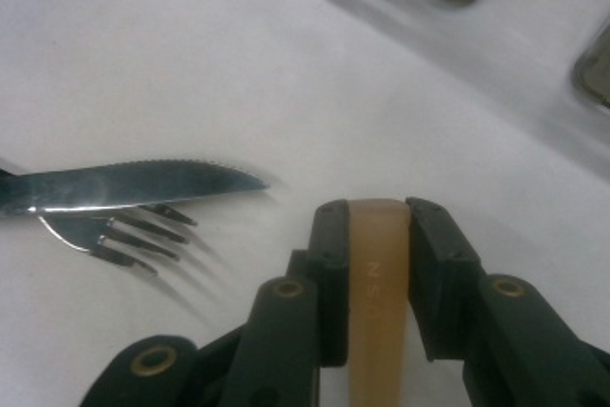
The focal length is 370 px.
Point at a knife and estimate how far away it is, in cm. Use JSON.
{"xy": [139, 182], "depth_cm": 12.1}
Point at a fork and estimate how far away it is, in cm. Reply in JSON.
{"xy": [85, 229], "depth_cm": 12.2}
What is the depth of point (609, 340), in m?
0.109
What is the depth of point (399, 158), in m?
0.126
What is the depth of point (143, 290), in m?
0.119
